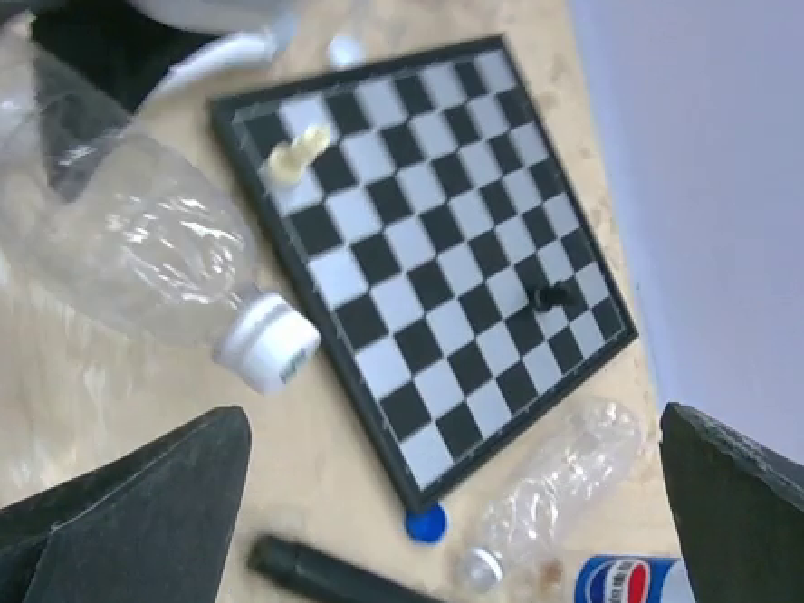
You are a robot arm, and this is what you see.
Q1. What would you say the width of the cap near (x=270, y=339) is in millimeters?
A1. 26

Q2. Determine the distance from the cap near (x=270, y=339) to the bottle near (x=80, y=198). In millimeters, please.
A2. 77

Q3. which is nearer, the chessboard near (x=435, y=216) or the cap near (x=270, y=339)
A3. cap

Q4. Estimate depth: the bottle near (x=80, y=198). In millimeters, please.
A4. 232

